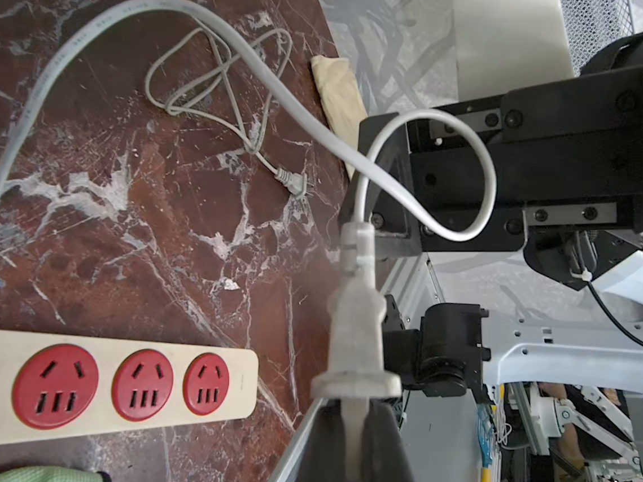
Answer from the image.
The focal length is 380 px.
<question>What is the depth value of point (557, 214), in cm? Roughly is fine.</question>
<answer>16cm</answer>
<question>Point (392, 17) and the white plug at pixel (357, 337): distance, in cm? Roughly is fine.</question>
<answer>66cm</answer>
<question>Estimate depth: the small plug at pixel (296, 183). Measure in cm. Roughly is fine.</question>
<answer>43cm</answer>
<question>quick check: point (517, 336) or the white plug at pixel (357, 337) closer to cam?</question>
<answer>the white plug at pixel (357, 337)</answer>
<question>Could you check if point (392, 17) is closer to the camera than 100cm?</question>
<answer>yes</answer>
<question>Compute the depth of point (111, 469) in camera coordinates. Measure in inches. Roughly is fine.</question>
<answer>10in</answer>
